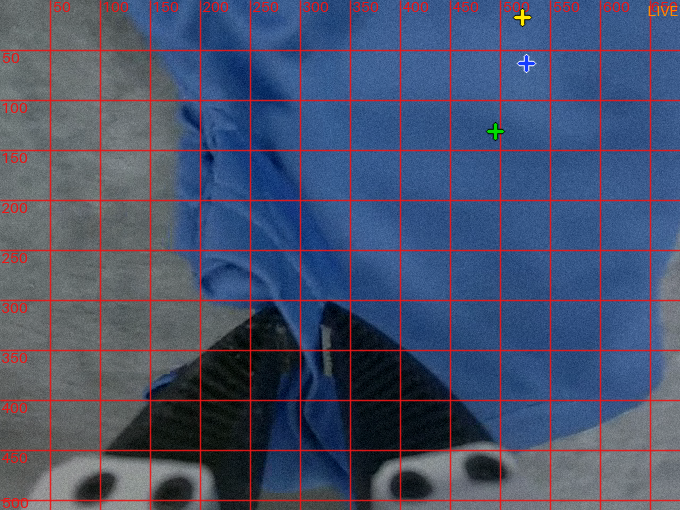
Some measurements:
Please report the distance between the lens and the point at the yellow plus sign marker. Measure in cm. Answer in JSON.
{"estimate_cm": 13.1}
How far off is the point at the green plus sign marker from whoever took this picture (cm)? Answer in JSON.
{"estimate_cm": 14.2}
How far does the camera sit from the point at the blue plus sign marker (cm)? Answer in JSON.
{"estimate_cm": 13.5}
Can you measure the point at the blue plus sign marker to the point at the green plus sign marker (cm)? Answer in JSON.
{"estimate_cm": 2.0}
